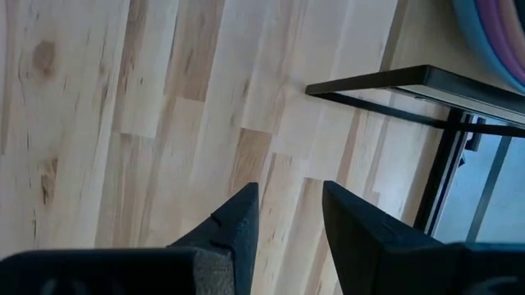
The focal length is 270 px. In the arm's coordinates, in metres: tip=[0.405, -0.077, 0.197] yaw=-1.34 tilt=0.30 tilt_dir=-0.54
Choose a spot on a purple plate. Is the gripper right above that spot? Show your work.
Purple plate: pixel (502, 43)
Spot straight below the gripper: (239, 139)
Error right in the image ≈ 0.120 m
Error up in the image ≈ 0.069 m
Image right, in the arm's axes = (cos(yaw), sin(yaw)) = (cos(-1.34), sin(-1.34)) = (0.229, -0.973)
Image up, in the arm's axes = (-sin(yaw), cos(yaw)) = (0.973, 0.229)
Move = error right × image right + error up × image up = 0.120 × (0.229, -0.973) + 0.069 × (0.973, 0.229) = (0.095, -0.101) m
New position = tip + move = (0.405, -0.077) + (0.095, -0.101) = (0.500, -0.178) m
Length of the move = √(0.095² + (-0.101)²) = 0.139 m
Lined up (within 0.02 m)? 0.139 ≥ 0.02, so no
